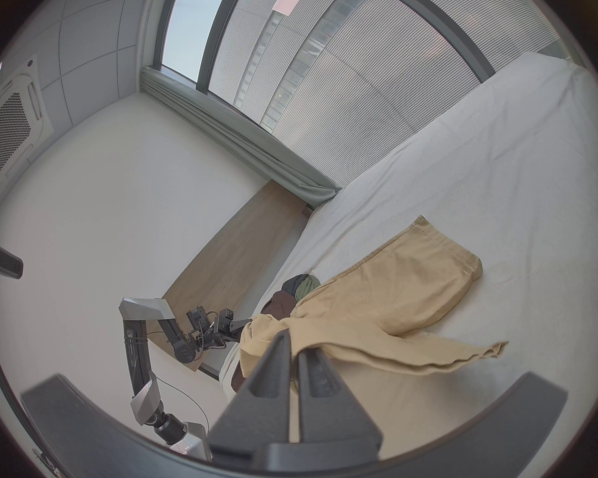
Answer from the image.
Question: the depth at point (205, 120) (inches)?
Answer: Roughly 46.2 in

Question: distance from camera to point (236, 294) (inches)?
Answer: Roughly 38.5 in

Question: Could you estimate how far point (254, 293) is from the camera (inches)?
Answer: Roughly 41.2 in

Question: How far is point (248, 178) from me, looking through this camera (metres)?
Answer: Roughly 1.399 m

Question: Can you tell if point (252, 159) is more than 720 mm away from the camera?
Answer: Yes

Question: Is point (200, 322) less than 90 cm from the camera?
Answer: Yes

